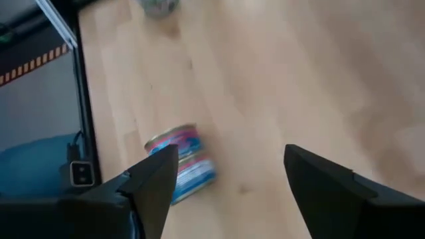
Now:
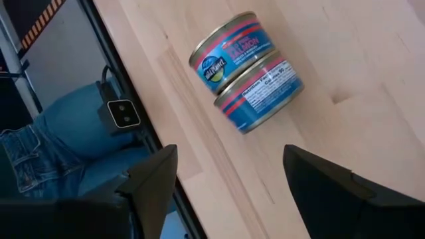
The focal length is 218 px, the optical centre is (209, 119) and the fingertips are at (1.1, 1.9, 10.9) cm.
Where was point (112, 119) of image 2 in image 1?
[70, 177]
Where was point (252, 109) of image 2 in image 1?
[178, 188]
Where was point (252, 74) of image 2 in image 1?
[183, 163]
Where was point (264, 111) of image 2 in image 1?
[185, 190]
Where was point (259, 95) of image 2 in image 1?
[184, 178]
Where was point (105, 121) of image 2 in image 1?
[63, 177]
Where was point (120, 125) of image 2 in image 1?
[75, 183]
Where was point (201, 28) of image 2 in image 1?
[161, 124]
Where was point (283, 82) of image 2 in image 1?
[201, 173]
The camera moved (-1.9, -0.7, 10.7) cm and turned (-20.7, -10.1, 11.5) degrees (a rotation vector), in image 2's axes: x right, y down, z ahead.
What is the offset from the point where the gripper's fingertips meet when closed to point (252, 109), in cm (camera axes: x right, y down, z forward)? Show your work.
Match in image 1: (178, 188)
Lens distortion: small
Corrected for the turn = (178, 188) rotated by (20.7, 10.1, -11.5) degrees = (223, 108)
Disparity in x = 223 - 252 = -29 px
Pixels from centre = 223 - 209 = 14 px
Depth = (focal length · move right - pixels from centre · move ahead) / disparity = (218 · (-1.9) - 14 · 10.7) / (-29) = (-414.2 - 149.8) / (-29) = -564 / (-29) = 19.4 cm
Right of the camera = (x - centre x) · depth / focal length = (252 - 209) · 19.4 / 218 = 3.8 cm
Down from the camera = (y - centre y) · depth / focal length = (109 - 119) · 19.4 / 218 = -0.9 cm
From the fingertips = (right, down, depth) - fingertips = (3.8, -0.9, 19.4) - (1.1, 1.9, 10.9) = (2.7, -2.8, 8.5) cm
Between the fingers? no
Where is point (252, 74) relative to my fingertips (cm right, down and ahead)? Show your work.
Match in image 1: (183, 163)
Lens distortion: small
Corrected for the turn = (183, 163) rotated by (20.7, 10.1, -11.5) degrees = (223, 84)
Disparity in x = 223 - 252 = -29 px
Pixels from centre = 223 - 209 = 14 px
Depth = (focal length · move right - pixels from centre · move ahead) / disparity = (218 · (-1.9) - 14 · 10.7) / (-29) = (-414.2 - 149.8) / (-29) = -564 / (-29) = 19.4 cm
Right of the camera = (x - centre x) · depth / focal length = (252 - 209) · 19.4 / 218 = 3.8 cm
Down from the camera = (y - centre y) · depth / focal length = (74 - 119) · 19.4 / 218 = -4.0 cm
From the fingertips = (right, down, depth) - fingertips = (3.8, -4.0, 19.4) - (1.1, 1.9, 10.9) = (2.7, -5.9, 8.5) cm
Between the fingers? no
